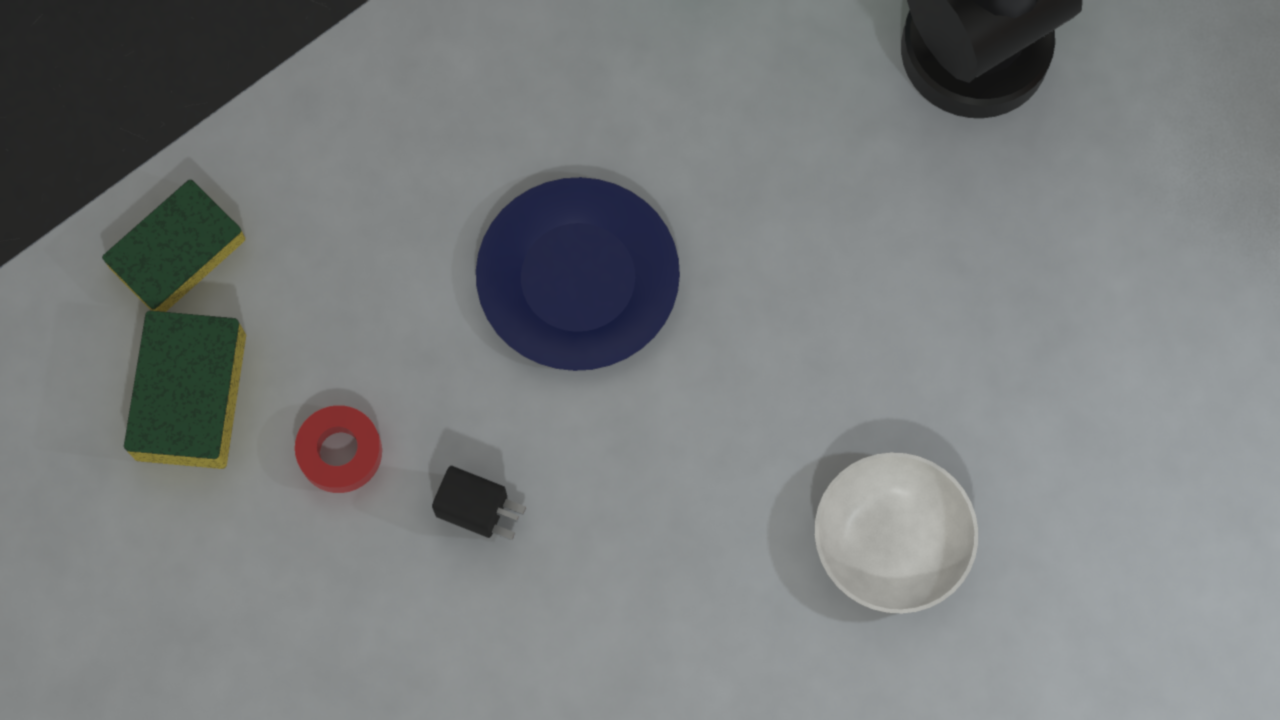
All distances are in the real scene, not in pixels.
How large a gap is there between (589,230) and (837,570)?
0.344m

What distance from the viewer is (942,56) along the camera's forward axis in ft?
5.662

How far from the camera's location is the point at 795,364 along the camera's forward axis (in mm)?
1724

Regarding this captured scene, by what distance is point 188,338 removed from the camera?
1.688 meters

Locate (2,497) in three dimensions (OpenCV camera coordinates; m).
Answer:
(-0.502, 0.108, 1.691)

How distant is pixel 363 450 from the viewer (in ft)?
5.523

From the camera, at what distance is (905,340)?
173.0 cm

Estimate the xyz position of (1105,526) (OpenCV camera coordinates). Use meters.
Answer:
(0.366, 0.131, 1.688)

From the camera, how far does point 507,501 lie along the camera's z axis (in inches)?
66.01

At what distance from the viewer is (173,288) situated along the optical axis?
1713 millimetres

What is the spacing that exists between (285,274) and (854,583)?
522 millimetres

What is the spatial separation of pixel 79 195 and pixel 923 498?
4.211 feet

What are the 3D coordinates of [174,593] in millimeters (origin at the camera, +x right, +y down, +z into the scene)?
(-362, 182, 1670)

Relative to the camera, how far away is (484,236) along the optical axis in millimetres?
1739

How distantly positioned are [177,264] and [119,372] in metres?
0.098

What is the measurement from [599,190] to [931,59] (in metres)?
0.293

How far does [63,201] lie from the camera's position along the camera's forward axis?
255.5cm

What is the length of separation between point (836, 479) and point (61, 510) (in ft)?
1.996
